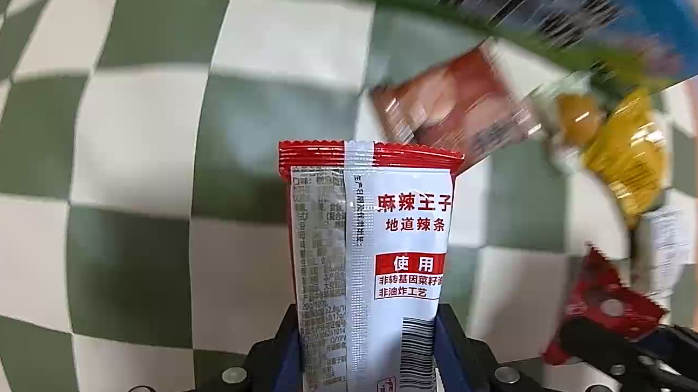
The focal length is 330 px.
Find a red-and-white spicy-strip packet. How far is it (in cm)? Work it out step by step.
Position in the image: (365, 290)
Edge pixels: (296, 308), (440, 297)
Apparent size = √((440 − 296)² + (308 − 297)²) = 144 px
Actual size ≈ 4.8 cm
Distance from the camera = focal length × actual size / apparent size = 330 × 4.8 / 144 = 11.0 cm
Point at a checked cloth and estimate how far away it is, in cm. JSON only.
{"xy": [139, 161], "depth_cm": 15.6}
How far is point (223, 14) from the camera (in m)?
0.155
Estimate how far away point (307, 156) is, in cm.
9.6
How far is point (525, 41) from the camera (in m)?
0.168
